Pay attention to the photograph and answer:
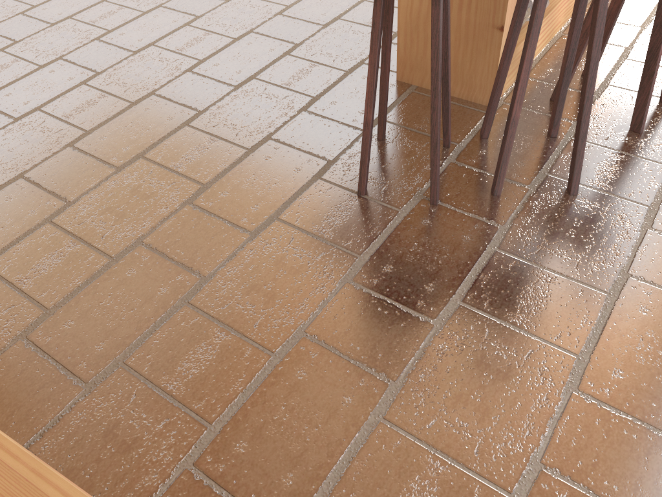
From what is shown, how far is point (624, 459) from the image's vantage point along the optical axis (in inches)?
61.9

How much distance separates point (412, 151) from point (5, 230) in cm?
178

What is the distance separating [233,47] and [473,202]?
1.88m

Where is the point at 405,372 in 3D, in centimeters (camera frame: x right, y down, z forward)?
(23, 39, 180)

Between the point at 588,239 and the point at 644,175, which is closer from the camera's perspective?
the point at 588,239

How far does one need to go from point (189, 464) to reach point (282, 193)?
1192 millimetres

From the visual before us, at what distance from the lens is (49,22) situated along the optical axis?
3.83 meters

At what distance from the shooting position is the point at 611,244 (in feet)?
6.97

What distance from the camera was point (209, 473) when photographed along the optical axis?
1.62 meters

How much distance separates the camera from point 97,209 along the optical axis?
245 cm

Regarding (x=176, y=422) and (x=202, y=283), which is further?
(x=202, y=283)

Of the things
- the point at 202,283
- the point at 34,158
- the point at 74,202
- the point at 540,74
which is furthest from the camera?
the point at 540,74

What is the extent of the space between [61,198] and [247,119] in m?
0.95

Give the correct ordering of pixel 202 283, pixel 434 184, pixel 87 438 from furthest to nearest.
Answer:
pixel 434 184 → pixel 202 283 → pixel 87 438

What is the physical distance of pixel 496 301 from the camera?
197 centimetres

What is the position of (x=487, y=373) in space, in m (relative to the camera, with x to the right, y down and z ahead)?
(0.49, 0.39, 1.78)

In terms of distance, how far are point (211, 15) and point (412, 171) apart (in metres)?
2.06

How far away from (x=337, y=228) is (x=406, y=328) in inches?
21.5

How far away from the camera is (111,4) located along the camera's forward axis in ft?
13.0

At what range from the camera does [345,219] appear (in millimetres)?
2308

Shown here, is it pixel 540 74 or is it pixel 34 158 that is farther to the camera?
pixel 540 74

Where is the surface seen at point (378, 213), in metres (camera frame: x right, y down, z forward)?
(0.19, -0.14, 2.32)

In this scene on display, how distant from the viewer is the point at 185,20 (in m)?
3.72
